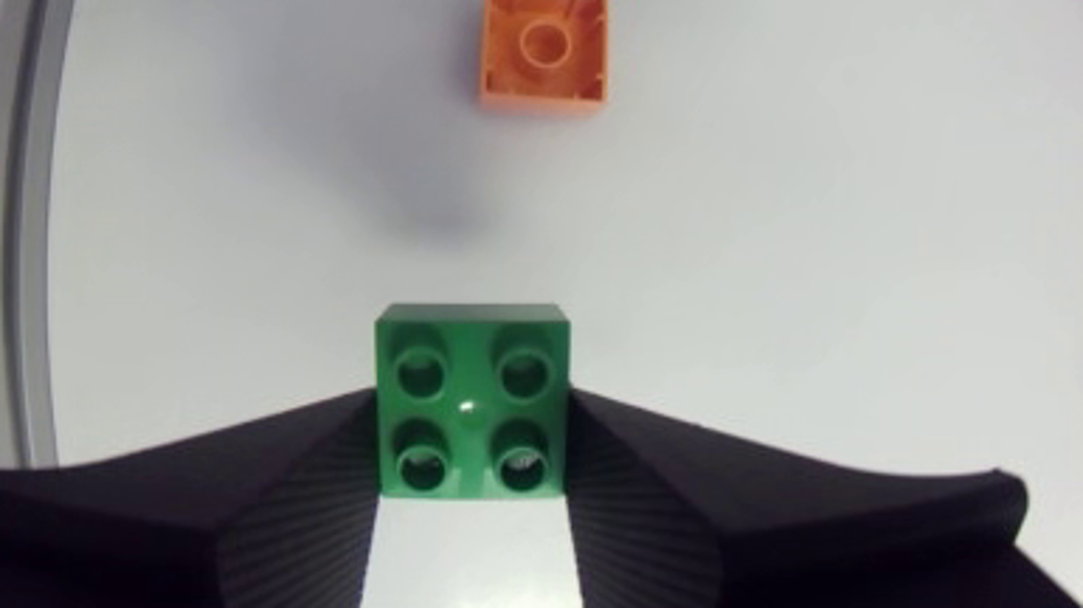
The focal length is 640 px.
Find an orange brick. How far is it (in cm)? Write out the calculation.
Position in the image: (541, 49)
Edges: (479, 46), (606, 46)
Apparent size = 606 − 479 = 127 px
Real size ≈ 3.2 cm
Depth = focal length × real size / apparent size = 640 × 3.2 / 127 = 16.1 cm
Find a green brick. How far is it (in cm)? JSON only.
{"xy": [471, 401], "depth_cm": 9.7}
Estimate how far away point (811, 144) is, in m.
0.178
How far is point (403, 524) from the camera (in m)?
0.173
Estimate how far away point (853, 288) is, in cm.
17.8
